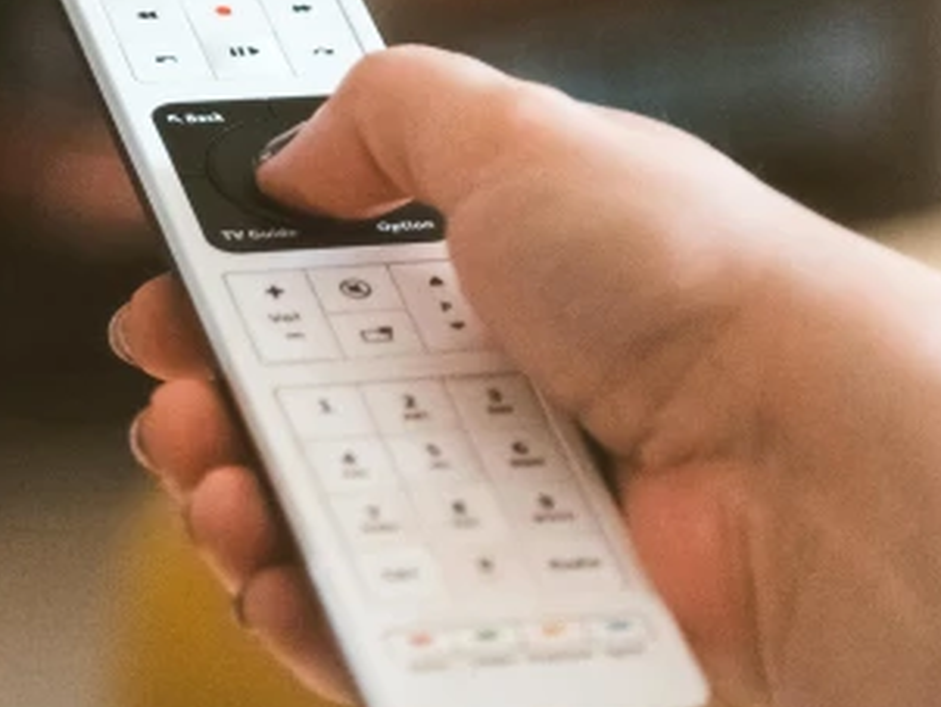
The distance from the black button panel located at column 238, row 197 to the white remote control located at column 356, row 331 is 2.9 cm.
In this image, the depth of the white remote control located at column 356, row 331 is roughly 60.1 cm.
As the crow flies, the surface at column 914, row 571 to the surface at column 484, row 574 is 5.8 cm.
